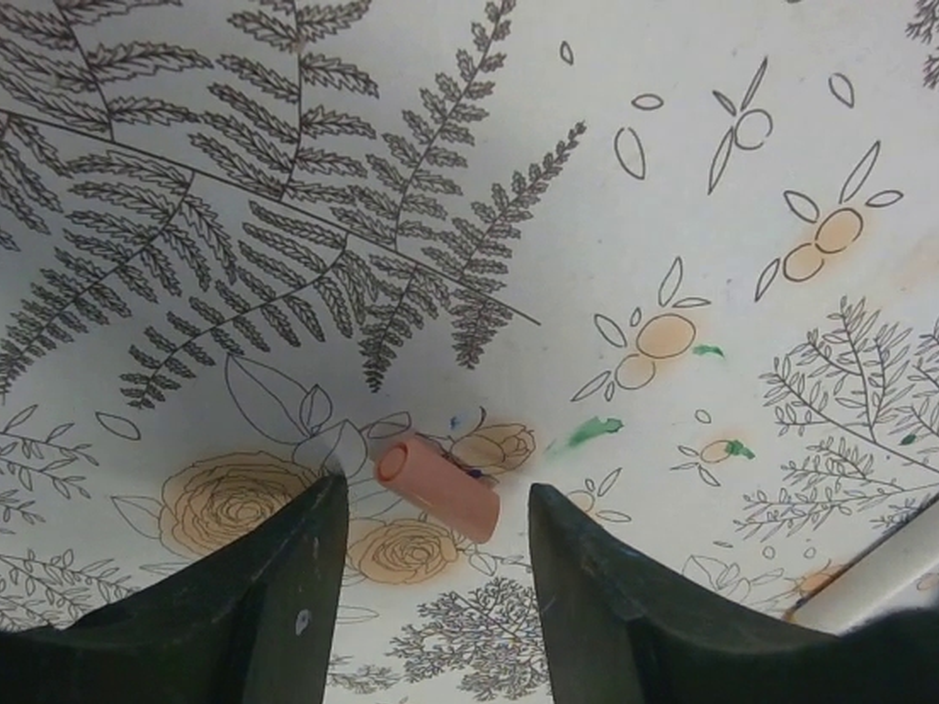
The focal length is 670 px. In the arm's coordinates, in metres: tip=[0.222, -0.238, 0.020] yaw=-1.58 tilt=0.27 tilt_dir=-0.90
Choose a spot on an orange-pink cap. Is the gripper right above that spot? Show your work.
Orange-pink cap: at (410, 468)
Where the gripper would land: (434, 494)
Gap right in the image ≈ -0.005 m
Gap up in the image ≈ 0.010 m
Image right, in the arm's axes = (cos(yaw), sin(yaw)) = (cos(-1.58), sin(-1.58)) = (-0.009, -1.000)
Image up, in the arm's axes = (-sin(yaw), cos(yaw)) = (1.000, -0.009)
Move = gap right · image right + gap up · image up = -0.005 · (-0.009, -1.000) + 0.010 · (1.000, -0.009) = (0.010, 0.005) m
New position = tip + move = (0.222, -0.238) + (0.010, 0.005) = (0.232, -0.233) m
Distance to move = √(0.010² + 0.005²) = 0.011 m
Lined up (within 0.02 m)? 0.011 < 0.02, so yes
